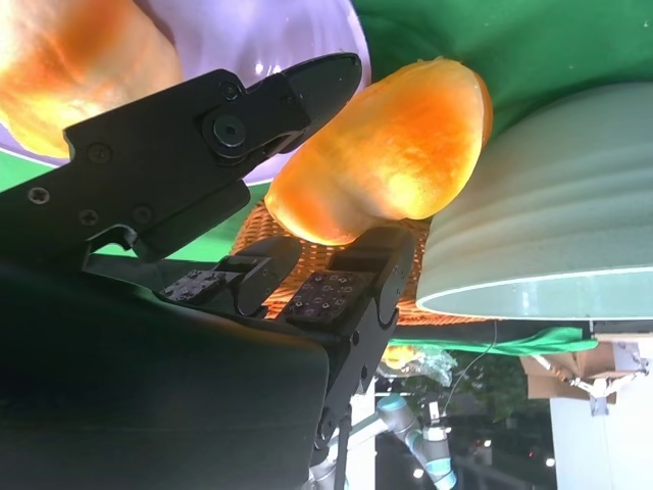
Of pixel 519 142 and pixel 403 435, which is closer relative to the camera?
pixel 519 142

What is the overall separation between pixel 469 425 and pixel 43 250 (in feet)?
16.978

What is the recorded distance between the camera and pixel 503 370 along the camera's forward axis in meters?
3.503

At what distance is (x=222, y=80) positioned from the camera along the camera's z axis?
3.07 inches

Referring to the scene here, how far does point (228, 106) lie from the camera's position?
0.256 feet

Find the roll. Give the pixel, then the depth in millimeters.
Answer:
(388,154), 124 millimeters

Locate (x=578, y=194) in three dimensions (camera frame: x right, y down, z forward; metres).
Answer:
(0.085, -0.017, 0.135)

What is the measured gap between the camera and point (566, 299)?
0.914ft

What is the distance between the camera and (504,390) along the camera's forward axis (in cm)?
349.9

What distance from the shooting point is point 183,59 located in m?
0.160

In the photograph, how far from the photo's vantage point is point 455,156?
5.14 inches

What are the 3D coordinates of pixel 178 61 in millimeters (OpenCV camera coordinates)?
(-60, -71, 154)

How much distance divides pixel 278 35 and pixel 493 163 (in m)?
0.104

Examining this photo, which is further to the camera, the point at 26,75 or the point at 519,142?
the point at 519,142

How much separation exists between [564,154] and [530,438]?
15.885 ft

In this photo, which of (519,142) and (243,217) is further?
(243,217)

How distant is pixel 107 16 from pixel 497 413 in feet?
13.399

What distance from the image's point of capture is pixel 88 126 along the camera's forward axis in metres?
0.064
